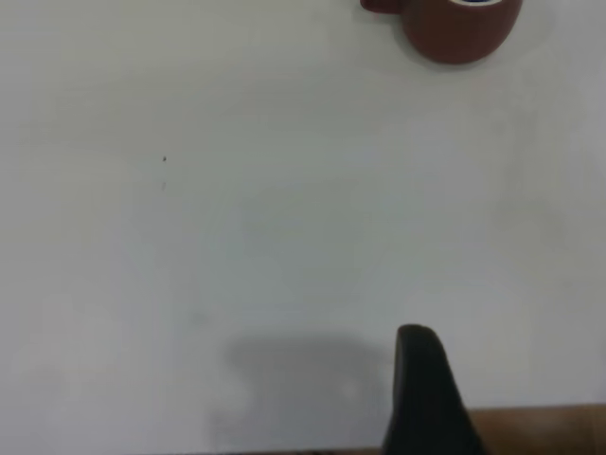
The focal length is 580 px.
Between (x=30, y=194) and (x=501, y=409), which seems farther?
(x=30, y=194)

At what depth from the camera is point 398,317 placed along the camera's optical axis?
45.6 cm

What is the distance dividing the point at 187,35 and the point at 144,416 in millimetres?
323

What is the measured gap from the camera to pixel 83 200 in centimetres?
49.3

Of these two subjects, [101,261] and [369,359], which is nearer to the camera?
[369,359]

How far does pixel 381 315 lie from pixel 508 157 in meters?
0.164

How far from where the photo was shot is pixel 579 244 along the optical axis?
0.455 meters

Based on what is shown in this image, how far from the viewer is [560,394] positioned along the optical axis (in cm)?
43.7

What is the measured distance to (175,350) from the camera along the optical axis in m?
0.465

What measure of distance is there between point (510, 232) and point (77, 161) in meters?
0.365

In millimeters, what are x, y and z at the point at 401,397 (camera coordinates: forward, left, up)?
(95, -15, -27)

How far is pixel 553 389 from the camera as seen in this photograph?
438mm

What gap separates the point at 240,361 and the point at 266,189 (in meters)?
0.142

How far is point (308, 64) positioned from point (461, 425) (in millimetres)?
448

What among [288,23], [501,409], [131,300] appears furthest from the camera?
[288,23]

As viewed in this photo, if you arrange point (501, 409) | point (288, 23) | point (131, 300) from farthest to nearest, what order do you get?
point (288, 23), point (131, 300), point (501, 409)

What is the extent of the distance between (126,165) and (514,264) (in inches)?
12.95

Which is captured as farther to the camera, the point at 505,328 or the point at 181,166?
the point at 181,166

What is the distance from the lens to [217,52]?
50.8 centimetres

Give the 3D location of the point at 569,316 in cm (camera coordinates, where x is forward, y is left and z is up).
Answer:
(44.6, -19.8, -6.2)

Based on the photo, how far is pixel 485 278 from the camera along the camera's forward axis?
456 mm

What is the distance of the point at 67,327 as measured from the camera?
0.475m

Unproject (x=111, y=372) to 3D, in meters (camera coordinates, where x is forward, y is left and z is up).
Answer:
(0.466, 0.158, -0.110)
